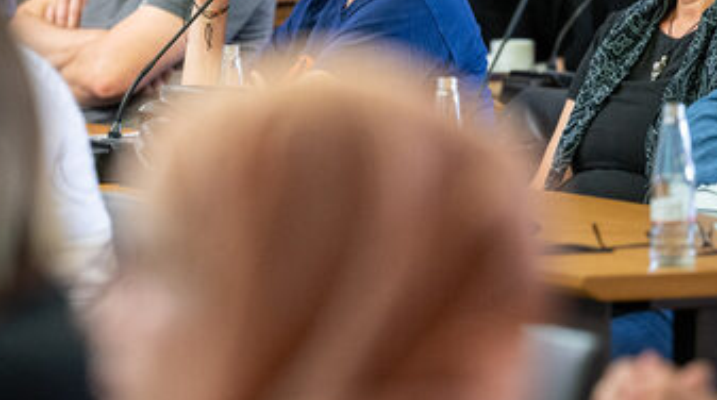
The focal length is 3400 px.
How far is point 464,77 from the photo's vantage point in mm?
7561

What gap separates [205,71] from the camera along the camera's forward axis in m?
8.38

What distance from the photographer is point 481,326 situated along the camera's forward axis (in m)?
1.72

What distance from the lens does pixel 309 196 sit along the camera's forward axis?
66.2 inches

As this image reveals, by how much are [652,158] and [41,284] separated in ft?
14.6

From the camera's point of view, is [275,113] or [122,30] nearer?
[275,113]

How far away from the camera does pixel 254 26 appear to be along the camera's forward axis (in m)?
8.96

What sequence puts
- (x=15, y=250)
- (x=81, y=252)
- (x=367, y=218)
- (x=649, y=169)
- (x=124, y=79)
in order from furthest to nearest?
(x=124, y=79), (x=649, y=169), (x=81, y=252), (x=15, y=250), (x=367, y=218)

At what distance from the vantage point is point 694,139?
666 centimetres

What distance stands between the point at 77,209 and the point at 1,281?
250 cm

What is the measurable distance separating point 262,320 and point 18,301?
0.91 m

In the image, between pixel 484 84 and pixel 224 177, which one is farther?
pixel 484 84

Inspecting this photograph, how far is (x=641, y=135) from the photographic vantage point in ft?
23.6

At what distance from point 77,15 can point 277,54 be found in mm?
1307

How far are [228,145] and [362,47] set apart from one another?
19.0ft

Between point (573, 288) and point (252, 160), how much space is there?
129 inches

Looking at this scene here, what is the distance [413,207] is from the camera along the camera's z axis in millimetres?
1671

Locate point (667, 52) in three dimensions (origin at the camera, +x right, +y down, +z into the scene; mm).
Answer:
(668, -320, 7358)

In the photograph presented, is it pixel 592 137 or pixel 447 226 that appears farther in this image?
pixel 592 137

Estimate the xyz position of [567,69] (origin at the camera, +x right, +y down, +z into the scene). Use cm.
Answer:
(66, -41, 1074)

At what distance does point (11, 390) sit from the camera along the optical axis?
249cm

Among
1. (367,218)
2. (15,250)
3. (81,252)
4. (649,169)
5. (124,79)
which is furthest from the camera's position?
(124,79)

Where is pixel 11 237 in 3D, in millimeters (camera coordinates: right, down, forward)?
(-255, 27, 2494)
